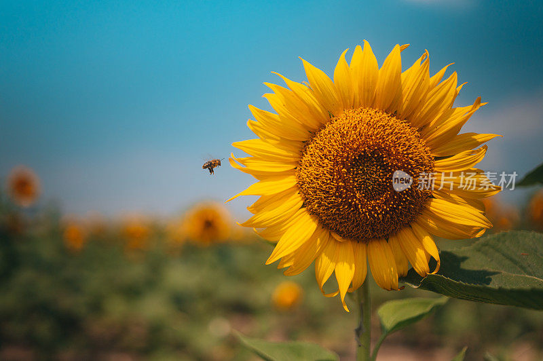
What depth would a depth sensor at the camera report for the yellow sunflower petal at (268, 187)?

It's roughly 291 mm from the lens.

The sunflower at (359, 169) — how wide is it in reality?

Close to 178 mm.

